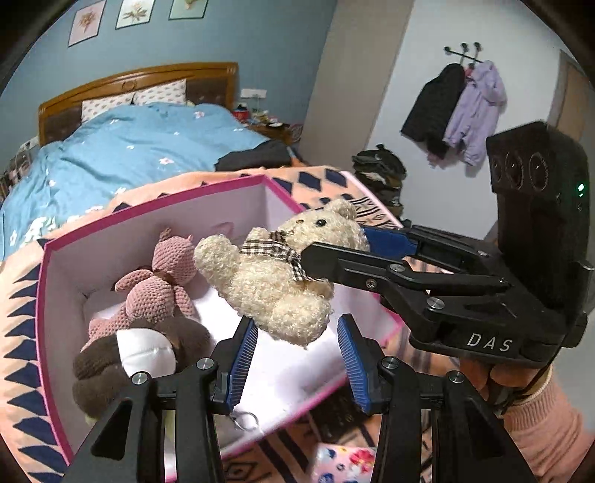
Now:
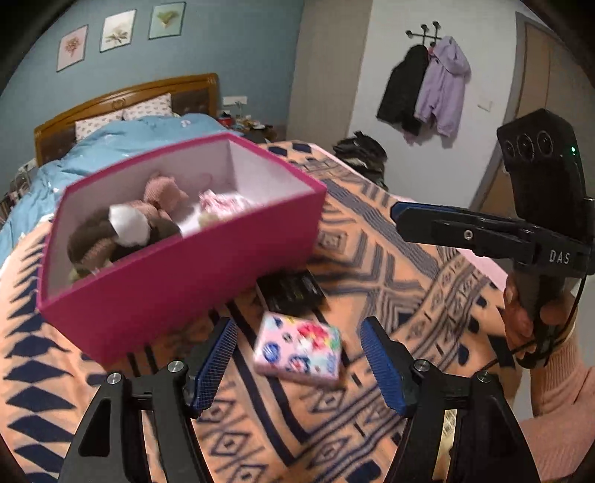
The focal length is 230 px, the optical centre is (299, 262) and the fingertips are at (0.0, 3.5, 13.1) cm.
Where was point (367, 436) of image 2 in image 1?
out of view
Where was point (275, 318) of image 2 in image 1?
[328, 450]
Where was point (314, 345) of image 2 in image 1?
[363, 470]
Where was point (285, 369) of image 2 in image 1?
out of view
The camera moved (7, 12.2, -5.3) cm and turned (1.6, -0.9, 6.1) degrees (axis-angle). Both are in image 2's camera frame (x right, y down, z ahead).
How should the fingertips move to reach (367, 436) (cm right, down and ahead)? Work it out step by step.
In image 1: out of view, so can't triangulate
Estimated depth ~ 15.4 cm
Right of the camera ~ 6.1 cm
Down from the camera ~ 15.4 cm
From the fingertips = (right, down, depth) - fingertips = (6.1, 15.4, 15.4) - (0.0, 3.5, 13.1) = (6.1, 11.9, 2.3) cm
Between the fingers? no
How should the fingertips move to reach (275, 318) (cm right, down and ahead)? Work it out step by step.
In image 1: (328, 450)
Lens distortion: too large to triangulate
Estimated depth ~ 20.5 cm
Right of the camera ~ -2.2 cm
Down from the camera ~ 5.2 cm
From the fingertips = (right, down, depth) - fingertips = (-2.2, 5.2, 20.5) - (0.0, 3.5, 13.1) = (-2.2, 1.7, 7.4) cm
Between the fingers? no
